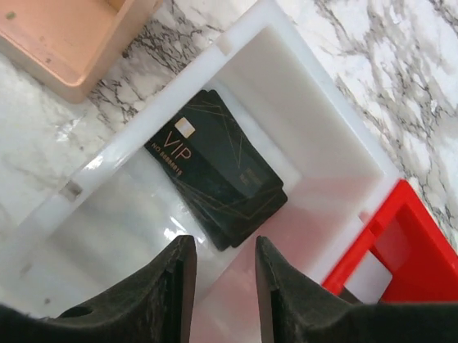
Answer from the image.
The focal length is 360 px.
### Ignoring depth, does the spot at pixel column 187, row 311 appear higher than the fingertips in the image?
No

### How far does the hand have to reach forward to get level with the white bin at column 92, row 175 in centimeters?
1.3 cm

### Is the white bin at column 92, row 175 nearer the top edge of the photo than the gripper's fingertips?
Yes

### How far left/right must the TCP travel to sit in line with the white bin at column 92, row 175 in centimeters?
Left: 5.1 cm

